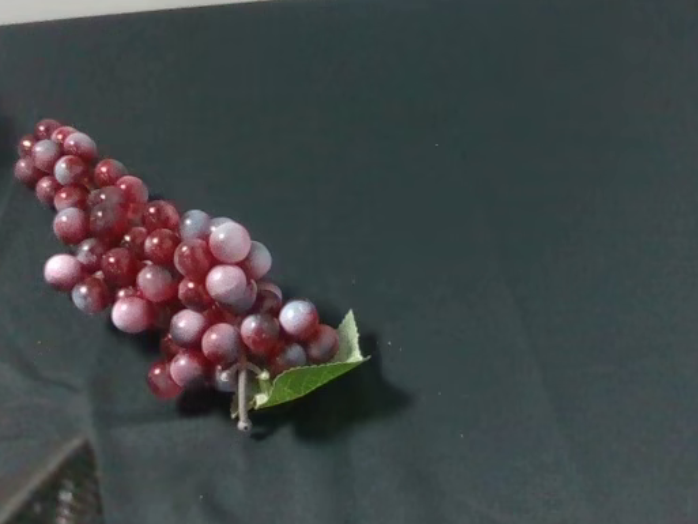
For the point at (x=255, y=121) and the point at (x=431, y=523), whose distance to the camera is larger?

The point at (x=255, y=121), I'd say.

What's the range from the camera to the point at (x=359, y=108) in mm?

The camera is 566 mm from the point at (x=359, y=108).

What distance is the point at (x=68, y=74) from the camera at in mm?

It's 619 mm away.

